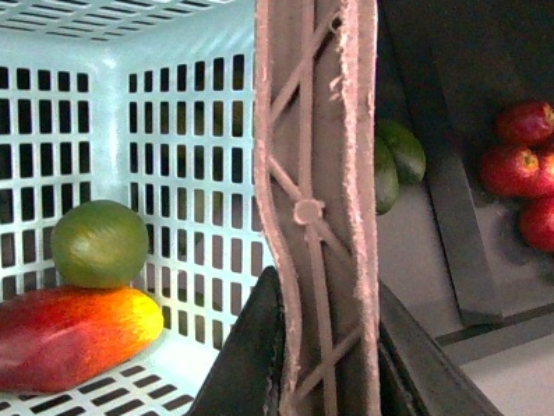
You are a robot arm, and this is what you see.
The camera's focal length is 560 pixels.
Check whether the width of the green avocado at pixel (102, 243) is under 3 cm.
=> Nope.
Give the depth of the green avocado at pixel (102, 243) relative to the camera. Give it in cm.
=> 32.9 cm.
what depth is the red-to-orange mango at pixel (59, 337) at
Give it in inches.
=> 12.2 in.
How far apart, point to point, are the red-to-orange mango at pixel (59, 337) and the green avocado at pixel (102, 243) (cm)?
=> 5.7 cm.
